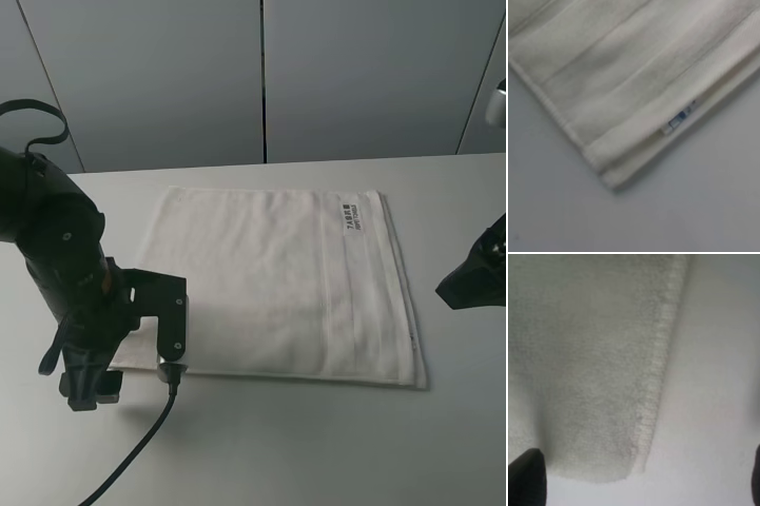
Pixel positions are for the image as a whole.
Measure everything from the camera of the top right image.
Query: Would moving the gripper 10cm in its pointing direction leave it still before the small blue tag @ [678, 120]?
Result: yes
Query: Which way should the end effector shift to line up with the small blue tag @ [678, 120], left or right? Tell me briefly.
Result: Right, I think.
